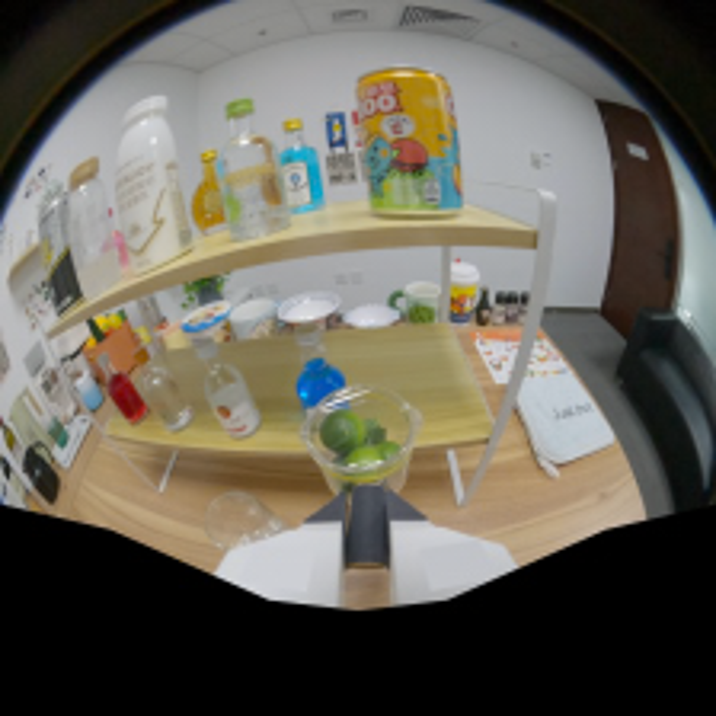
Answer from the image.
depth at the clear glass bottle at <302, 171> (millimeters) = 196
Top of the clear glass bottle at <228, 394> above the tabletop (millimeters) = 256
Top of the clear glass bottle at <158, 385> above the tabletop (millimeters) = 232
